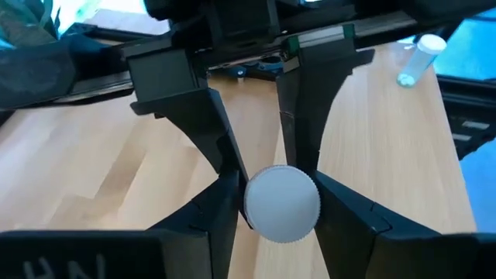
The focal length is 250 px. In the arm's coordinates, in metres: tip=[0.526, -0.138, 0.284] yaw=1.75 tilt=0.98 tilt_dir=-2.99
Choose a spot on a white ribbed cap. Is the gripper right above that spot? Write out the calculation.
White ribbed cap: pixel (281, 194)
Where the gripper would land: (273, 185)
Gap right in the picture ≈ 0.001 m
Gap up in the picture ≈ -0.009 m
Picture right, in the arm's axes = (cos(yaw), sin(yaw)) = (cos(1.75), sin(1.75)) = (-0.178, 0.984)
Picture up, in the arm's axes = (-sin(yaw), cos(yaw)) = (-0.984, -0.178)
Move = gap right × picture right + gap up × picture up = 0.001 × (-0.178, 0.984) + (-0.009) × (-0.984, -0.178) = (0.009, 0.003) m
Target = tip + move = (0.526, -0.138) + (0.009, 0.003) = (0.535, -0.135) m
Length of the move = √(0.009² + 0.003²) = 0.009 m
Lined up (within 0.02 m)? 0.009 < 0.02, so yes
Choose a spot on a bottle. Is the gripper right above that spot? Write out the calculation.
Bottle: pixel (431, 46)
Where the gripper would land: (273, 185)
Gap right in the picture ≈ 0.195 m
Gap up in the picture ≈ 0.201 m
Picture right, in the arm's axes = (cos(yaw), sin(yaw)) = (cos(1.75), sin(1.75)) = (-0.178, 0.984)
Picture up, in the arm's axes = (-sin(yaw), cos(yaw)) = (-0.984, -0.178)
Move = gap right × picture right + gap up × picture up = 0.195 × (-0.178, 0.984) + 0.201 × (-0.984, -0.178) = (-0.232, 0.156) m
Target = tip + move = (0.526, -0.138) + (-0.232, 0.156) = (0.294, 0.018) m
Length of the move = √((-0.232)² + 0.156²) = 0.280 m
Lined up (within 0.02 m)? 0.280 ≥ 0.02, so no
